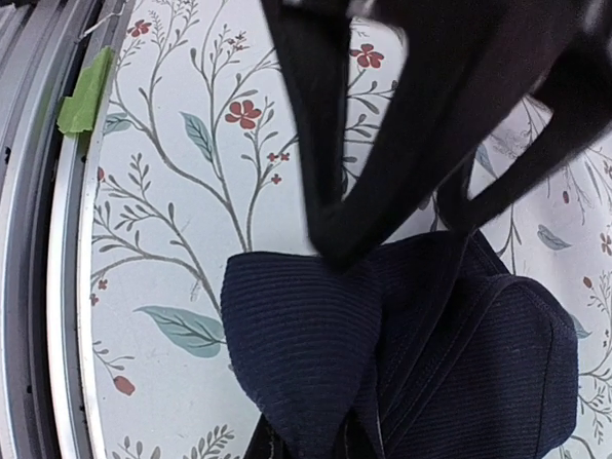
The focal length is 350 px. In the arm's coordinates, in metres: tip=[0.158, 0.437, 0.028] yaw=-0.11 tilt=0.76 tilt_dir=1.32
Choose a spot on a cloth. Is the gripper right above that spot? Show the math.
Cloth: pixel (449, 351)
Spot straight below the gripper: (302, 410)
Gap right in the picture ≈ 0.057 m
Gap up in the picture ≈ 0.017 m
Picture right, in the arm's axes = (cos(yaw), sin(yaw)) = (cos(-0.11), sin(-0.11)) = (0.994, -0.110)
Picture up, in the arm's axes = (-sin(yaw), cos(yaw)) = (0.110, 0.994)
Move = gap right × picture right + gap up × picture up = 0.057 × (0.994, -0.110) + 0.017 × (0.110, 0.994) = (0.059, 0.011) m
Target = tip + move = (0.158, 0.437) + (0.059, 0.011) = (0.217, 0.448) m
Distance to move = √(0.059² + 0.011²) = 0.060 m
Lined up (within 0.02 m)? 0.060 ≥ 0.02, so no
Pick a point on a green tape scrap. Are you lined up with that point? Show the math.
Green tape scrap: pixel (79, 110)
Spot straight below the gripper: (302, 410)
Gap right in the picture ≈ -0.117 m
Gap up in the picture ≈ 0.137 m
Picture right, in the arm's axes = (cos(yaw), sin(yaw)) = (cos(-0.11), sin(-0.11)) = (0.994, -0.110)
Picture up, in the arm's axes = (-sin(yaw), cos(yaw)) = (0.110, 0.994)
Move = gap right × picture right + gap up × picture up = -0.117 × (0.994, -0.110) + 0.137 × (0.110, 0.994) = (-0.101, 0.149) m
Target = tip + move = (0.158, 0.437) + (-0.101, 0.149) = (0.057, 0.586) m
Distance to move = √((-0.101)² + 0.149²) = 0.180 m
Lined up (within 0.02 m)? 0.180 ≥ 0.02, so no
